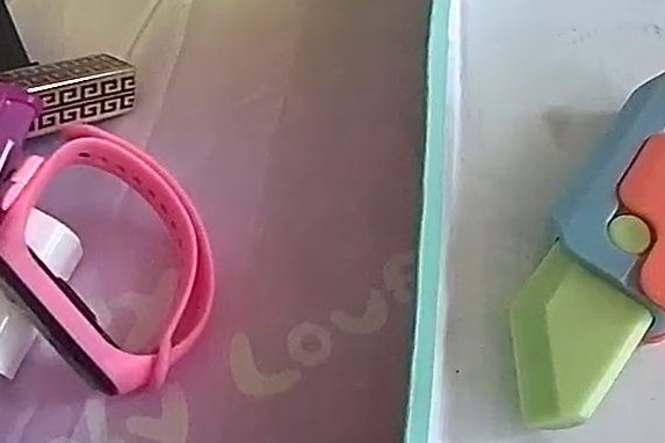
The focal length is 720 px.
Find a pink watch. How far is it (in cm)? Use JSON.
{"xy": [53, 305], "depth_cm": 15.5}
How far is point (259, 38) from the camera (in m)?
0.22
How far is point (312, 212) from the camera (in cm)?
19.0
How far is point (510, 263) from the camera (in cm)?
17.1
